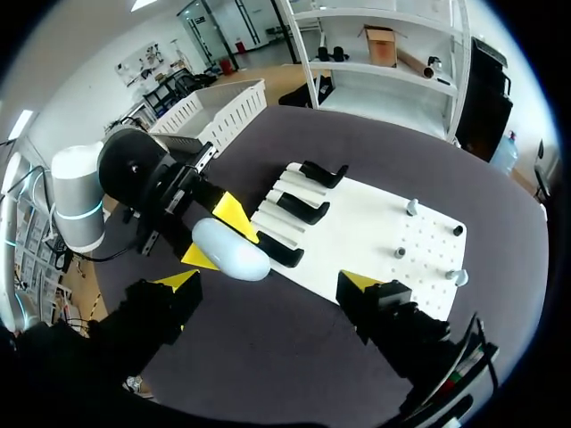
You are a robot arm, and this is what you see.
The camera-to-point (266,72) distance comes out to 278.0 cm.
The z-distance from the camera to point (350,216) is 22.5 cm.
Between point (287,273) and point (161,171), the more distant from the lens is point (287,273).
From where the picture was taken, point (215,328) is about 20.2 cm away.
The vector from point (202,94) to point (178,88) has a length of 214.2 cm.
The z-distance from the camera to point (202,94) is 55.5 cm.
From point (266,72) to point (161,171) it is 356.7 cm.
